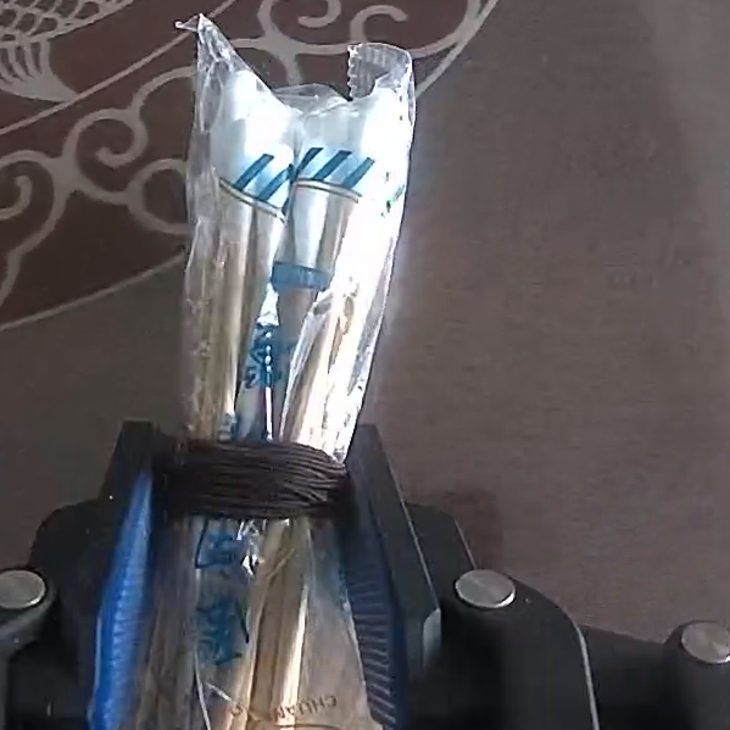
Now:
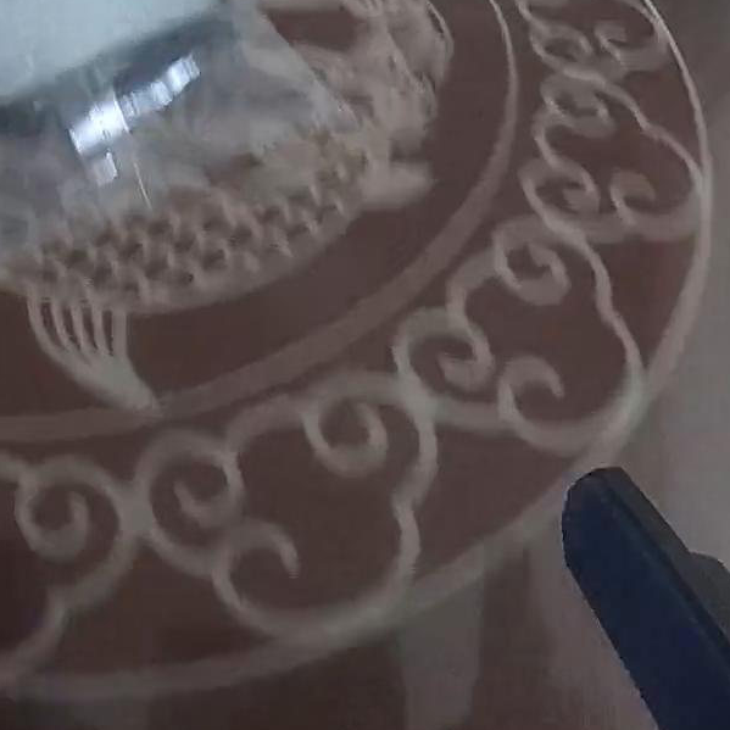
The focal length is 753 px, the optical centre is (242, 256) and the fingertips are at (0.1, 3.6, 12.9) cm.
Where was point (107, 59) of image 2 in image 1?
out of view
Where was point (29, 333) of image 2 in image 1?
out of view
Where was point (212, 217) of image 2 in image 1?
out of view
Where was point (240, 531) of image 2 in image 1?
[146, 167]
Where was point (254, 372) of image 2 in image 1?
[150, 57]
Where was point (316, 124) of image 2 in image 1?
out of view
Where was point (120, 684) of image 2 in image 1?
[63, 304]
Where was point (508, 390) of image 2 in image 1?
[357, 25]
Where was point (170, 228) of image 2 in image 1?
out of view
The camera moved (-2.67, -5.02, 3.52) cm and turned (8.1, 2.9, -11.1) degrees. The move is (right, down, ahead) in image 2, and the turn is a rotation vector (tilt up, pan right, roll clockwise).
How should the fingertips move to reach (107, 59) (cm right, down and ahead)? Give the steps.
In image 1: out of view, so can't triangulate
Estimated depth ≈ 17.8 cm
Right of the camera ≈ -3.3 cm
Down from the camera ≈ -4.8 cm
Offset = (right, down, depth) - fingertips = (-3.3, -4.8, 17.8) - (0.1, 3.6, 12.9) = (-3.4, -8.4, 4.9) cm
Between the fingers? no
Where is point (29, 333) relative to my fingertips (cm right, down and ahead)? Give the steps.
In image 1: out of view, so can't triangulate
Estimated depth ≈ 15.1 cm
Right of the camera = (x - centre x) * depth / focal length = (29 - 242) * 15.1 / 753 = -4.3 cm
Down from the camera = (y - centre y) * depth / focal length = (333 - 256) * 15.1 / 753 = 1.5 cm
Offset = (right, down, depth) - fingertips = (-4.3, 1.5, 15.1) - (0.1, 3.6, 12.9) = (-4.4, -2.1, 2.2) cm
Between the fingers? no
